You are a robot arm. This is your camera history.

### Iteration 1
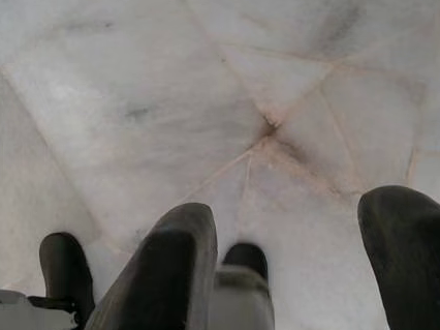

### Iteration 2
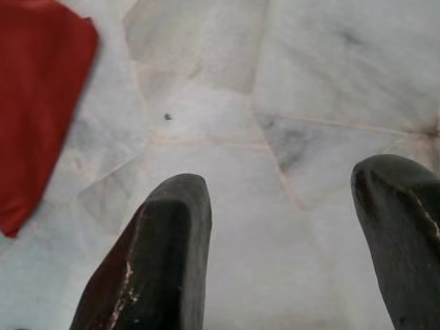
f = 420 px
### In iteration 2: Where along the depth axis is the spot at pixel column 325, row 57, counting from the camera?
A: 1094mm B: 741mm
B


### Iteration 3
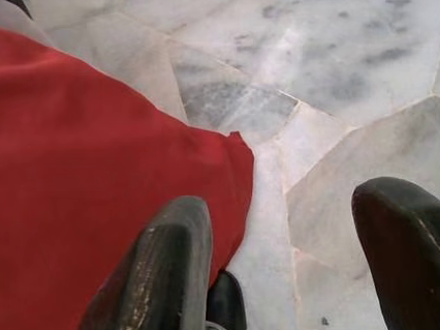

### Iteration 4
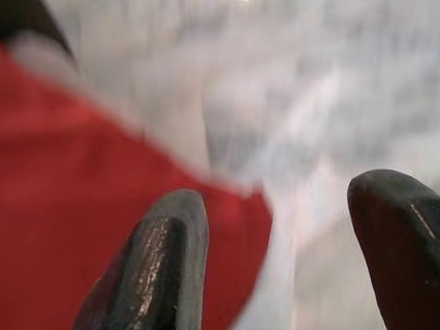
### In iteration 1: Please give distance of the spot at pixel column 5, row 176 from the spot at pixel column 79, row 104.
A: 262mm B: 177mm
B

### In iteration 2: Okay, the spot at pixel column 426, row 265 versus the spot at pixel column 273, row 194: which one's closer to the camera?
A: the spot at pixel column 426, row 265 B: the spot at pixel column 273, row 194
A

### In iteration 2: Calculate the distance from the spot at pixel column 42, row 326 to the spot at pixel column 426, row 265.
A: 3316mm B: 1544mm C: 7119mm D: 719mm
D

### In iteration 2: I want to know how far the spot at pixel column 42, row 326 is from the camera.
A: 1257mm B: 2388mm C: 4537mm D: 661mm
D

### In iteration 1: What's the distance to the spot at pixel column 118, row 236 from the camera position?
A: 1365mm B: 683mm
B

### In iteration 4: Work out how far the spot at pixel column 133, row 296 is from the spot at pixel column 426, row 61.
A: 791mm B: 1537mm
A

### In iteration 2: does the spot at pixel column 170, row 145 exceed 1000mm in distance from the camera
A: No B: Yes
A

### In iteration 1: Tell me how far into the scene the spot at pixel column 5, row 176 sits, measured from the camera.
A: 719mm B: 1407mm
A

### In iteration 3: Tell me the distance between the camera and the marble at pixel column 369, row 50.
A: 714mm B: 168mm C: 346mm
A

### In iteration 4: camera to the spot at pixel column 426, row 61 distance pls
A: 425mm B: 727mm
B

